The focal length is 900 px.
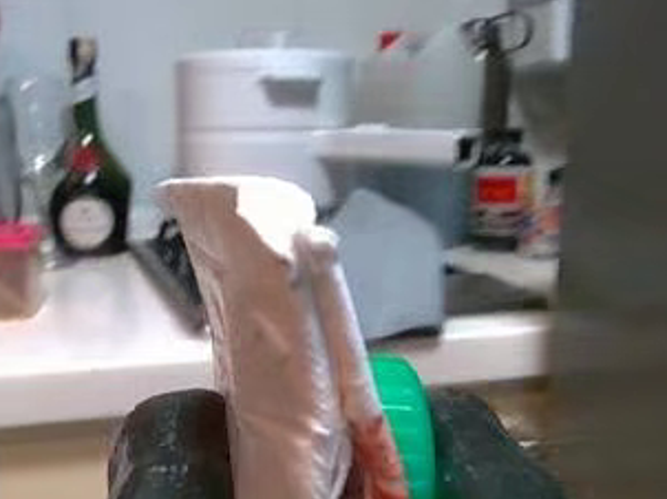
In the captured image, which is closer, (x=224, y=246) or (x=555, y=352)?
(x=224, y=246)

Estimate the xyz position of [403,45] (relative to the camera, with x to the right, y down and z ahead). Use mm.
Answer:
(76, -229, 1064)

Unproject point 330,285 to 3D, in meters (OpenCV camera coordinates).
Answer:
(0.000, 0.003, 0.064)

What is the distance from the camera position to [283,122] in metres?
0.895

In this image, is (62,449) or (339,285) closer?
(339,285)

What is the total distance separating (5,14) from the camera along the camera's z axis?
1034mm

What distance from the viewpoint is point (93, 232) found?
982mm

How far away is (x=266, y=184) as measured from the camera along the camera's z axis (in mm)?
69

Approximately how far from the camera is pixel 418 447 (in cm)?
7.3

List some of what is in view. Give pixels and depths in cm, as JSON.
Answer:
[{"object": "dark bottle", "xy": [87, 164], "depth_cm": 97.6}, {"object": "white appliance", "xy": [263, 109], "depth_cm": 89.0}]

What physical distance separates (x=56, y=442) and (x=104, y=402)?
0.042 meters

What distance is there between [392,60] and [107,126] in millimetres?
348

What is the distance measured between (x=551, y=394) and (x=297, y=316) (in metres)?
0.589

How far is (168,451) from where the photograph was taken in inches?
2.86

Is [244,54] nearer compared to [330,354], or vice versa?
[330,354]

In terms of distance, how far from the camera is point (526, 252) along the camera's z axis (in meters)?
0.984

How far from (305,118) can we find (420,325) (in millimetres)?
351

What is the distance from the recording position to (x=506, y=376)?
0.636 m
